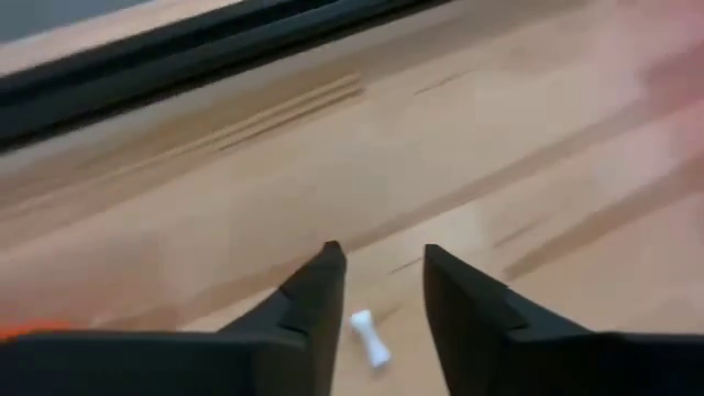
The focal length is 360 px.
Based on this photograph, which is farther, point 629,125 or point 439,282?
point 629,125

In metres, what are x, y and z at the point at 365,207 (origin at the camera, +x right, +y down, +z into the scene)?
(0.005, 0.003, 0.160)

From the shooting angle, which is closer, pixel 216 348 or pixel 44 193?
pixel 216 348

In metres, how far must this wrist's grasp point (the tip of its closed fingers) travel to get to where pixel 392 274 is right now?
0.052

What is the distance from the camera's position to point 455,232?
0.543 ft

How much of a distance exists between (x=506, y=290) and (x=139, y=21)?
0.527 ft

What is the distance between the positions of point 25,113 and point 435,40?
0.570 feet

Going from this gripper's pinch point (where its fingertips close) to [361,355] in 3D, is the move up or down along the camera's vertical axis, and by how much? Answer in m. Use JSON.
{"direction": "down", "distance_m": 0.048}

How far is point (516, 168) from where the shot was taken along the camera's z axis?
173 mm

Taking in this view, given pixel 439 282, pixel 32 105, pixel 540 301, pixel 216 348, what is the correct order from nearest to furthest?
pixel 216 348 → pixel 439 282 → pixel 32 105 → pixel 540 301

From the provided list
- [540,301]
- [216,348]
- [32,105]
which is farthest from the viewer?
[540,301]

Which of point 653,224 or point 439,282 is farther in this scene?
point 653,224

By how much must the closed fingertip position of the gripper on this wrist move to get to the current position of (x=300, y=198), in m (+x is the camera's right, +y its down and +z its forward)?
(-0.033, -0.020, 0.047)

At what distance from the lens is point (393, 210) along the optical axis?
0.532 feet

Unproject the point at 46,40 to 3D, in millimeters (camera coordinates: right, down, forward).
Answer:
(-115, -60, 132)

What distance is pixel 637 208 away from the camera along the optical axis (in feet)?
0.593

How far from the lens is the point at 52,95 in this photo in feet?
0.438

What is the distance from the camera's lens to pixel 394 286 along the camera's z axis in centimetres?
15.9

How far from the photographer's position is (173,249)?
5.78 inches

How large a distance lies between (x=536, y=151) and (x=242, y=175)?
140 millimetres

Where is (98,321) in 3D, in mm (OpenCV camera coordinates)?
(-102, 48, 141)

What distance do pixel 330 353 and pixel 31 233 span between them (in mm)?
138

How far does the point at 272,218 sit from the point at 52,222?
8.6 cm

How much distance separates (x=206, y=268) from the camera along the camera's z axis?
148 millimetres

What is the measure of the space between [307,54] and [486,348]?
0.142m

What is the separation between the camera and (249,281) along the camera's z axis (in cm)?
15.0

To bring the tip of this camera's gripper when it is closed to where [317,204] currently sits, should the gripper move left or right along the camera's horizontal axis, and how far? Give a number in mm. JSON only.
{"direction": "left", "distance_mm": 26}
